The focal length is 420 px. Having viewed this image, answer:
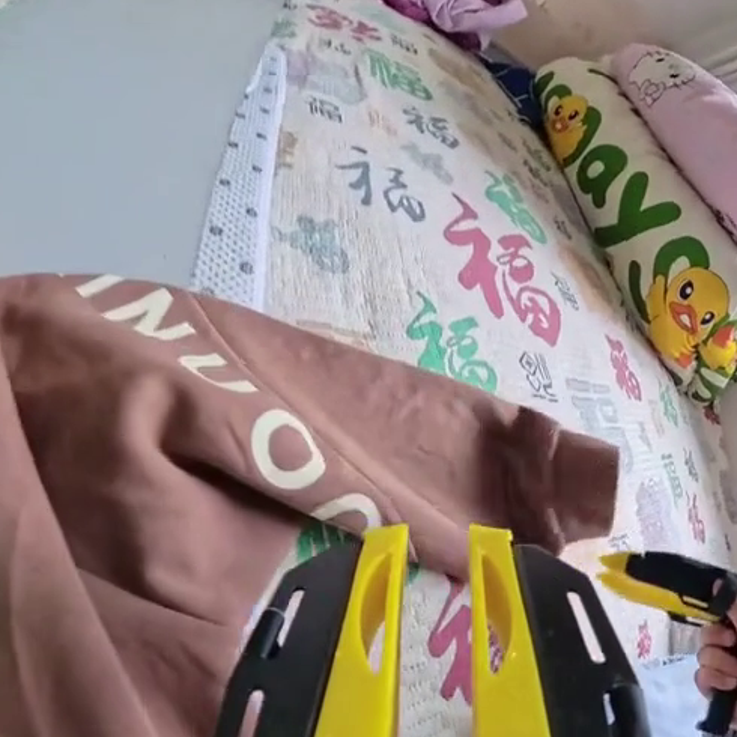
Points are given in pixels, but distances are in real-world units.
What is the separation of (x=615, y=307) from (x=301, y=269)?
687mm

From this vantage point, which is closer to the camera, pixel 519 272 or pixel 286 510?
pixel 286 510

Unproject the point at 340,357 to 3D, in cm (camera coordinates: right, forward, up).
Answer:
(-1.9, 29.5, 0.8)

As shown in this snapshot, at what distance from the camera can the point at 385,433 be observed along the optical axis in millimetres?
283

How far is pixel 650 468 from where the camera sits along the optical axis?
0.56 m

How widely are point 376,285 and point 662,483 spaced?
565 mm

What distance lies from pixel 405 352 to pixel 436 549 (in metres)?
0.17

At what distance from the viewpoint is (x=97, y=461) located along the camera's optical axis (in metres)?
0.17

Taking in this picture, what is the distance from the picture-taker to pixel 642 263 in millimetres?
759

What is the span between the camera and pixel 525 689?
0.06 meters

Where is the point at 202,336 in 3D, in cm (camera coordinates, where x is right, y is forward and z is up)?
(-9.8, 25.0, 2.3)

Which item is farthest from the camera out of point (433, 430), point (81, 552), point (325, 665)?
point (433, 430)

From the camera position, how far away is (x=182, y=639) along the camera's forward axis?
161 millimetres

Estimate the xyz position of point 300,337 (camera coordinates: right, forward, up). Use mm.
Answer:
(-45, 287, 21)

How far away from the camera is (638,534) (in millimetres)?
450

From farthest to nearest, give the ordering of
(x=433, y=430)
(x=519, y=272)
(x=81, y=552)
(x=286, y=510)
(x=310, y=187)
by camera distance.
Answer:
(x=519, y=272)
(x=310, y=187)
(x=433, y=430)
(x=286, y=510)
(x=81, y=552)

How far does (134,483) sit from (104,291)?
125 millimetres

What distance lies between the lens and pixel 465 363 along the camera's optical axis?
397 mm

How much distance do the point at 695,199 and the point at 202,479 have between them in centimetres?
96.6

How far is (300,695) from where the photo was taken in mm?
59

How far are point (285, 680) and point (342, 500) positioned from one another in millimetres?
166

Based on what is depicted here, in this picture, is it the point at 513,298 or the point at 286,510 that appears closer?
the point at 286,510
